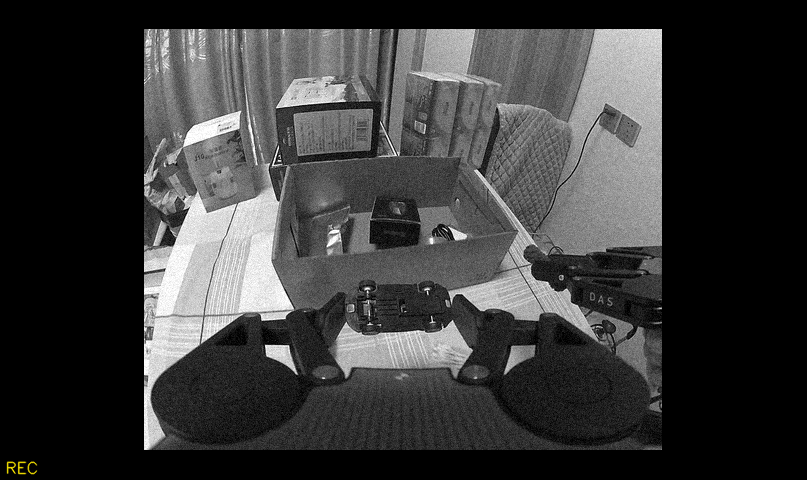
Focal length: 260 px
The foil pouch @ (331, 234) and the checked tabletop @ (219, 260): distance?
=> Roughly 9.3 inches.
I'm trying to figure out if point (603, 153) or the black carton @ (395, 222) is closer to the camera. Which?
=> The black carton @ (395, 222) is the nearer one.
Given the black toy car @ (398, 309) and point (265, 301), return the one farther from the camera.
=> Point (265, 301), I'd say.
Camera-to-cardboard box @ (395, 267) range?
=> Somewhere near 12.7 inches.
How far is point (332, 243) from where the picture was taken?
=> Looks like 15.3 inches.
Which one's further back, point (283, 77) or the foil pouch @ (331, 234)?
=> It would be point (283, 77).
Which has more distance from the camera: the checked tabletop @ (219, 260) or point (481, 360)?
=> The checked tabletop @ (219, 260) is deeper.
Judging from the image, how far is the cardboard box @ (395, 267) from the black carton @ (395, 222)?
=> The distance is about 3.6 inches.
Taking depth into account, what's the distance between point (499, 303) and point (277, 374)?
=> roughly 16.2 inches
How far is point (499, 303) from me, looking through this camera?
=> About 16.0 inches from the camera.
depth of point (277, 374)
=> The camera is 2.1 inches from point (277, 374).
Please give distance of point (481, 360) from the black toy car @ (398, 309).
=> 3.1 inches or so.
